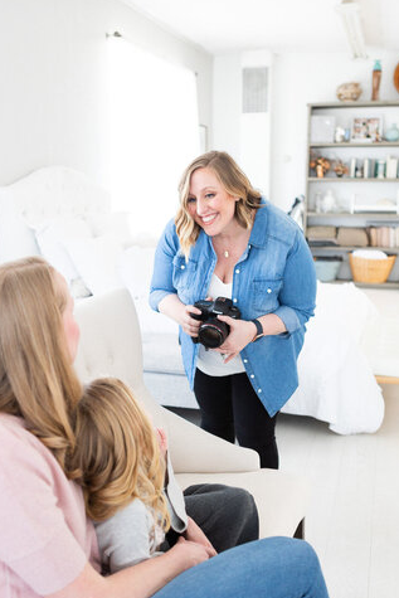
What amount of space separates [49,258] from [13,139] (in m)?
0.64

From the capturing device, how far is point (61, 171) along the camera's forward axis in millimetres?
3883

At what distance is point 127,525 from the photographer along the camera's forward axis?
3.60 feet

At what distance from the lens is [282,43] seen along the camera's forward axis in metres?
6.55

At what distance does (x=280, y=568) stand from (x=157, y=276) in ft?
3.77

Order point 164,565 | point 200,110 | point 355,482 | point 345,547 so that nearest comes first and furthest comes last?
point 164,565 < point 345,547 < point 355,482 < point 200,110

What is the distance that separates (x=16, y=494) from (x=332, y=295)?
10.5 feet

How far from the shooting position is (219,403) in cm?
207

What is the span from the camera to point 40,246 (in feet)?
11.4

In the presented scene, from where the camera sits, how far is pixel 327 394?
306cm

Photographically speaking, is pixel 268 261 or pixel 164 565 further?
pixel 268 261

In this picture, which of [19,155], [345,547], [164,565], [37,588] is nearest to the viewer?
[37,588]

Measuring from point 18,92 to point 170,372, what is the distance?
1.65 meters

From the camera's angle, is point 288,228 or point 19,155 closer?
point 288,228

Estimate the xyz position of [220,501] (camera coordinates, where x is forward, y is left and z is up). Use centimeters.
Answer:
(146, -5, -45)

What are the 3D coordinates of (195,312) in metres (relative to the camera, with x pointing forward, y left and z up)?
(1.86, 0.01, -0.04)

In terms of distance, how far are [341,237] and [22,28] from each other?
4.33 meters

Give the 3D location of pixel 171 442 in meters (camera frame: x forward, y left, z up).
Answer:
(1.87, 0.08, -0.40)

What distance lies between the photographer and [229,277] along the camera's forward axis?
195 centimetres

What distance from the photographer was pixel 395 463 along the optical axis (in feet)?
9.42

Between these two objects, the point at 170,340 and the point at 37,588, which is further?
the point at 170,340

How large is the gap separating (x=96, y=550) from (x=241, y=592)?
0.24 meters

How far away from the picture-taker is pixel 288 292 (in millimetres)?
1933
